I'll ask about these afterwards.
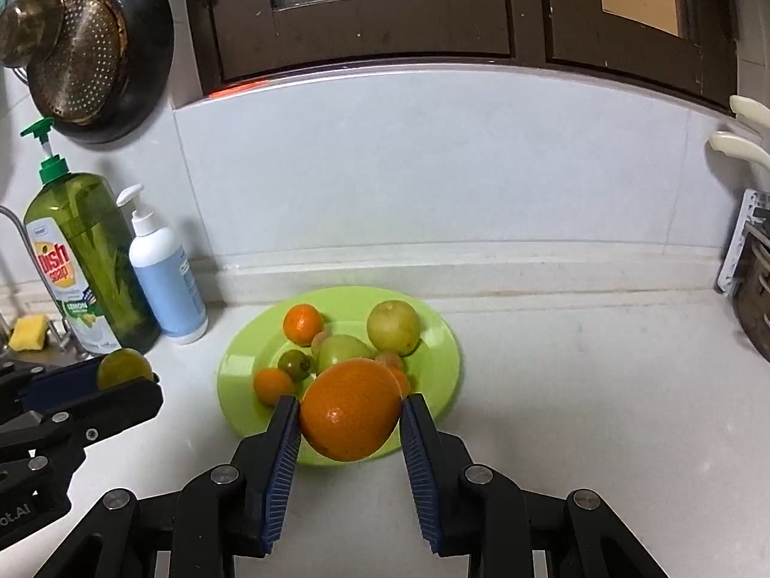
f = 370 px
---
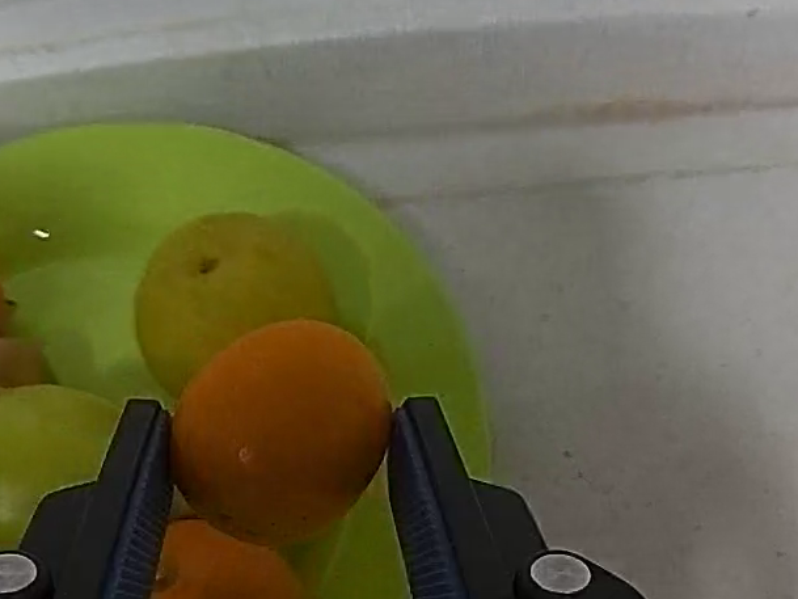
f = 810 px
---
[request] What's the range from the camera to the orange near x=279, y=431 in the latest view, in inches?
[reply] Approximately 4.3 inches.
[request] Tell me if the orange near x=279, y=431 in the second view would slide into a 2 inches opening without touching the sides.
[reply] Yes.
